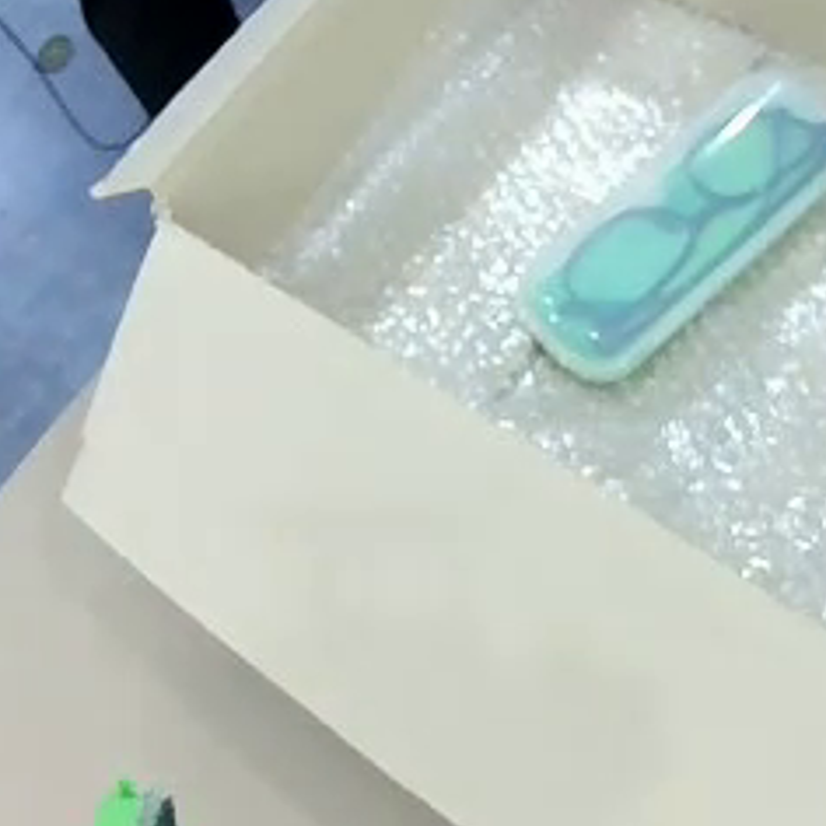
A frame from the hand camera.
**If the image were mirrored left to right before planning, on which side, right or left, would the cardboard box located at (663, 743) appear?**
left

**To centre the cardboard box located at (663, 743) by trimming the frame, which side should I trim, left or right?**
left

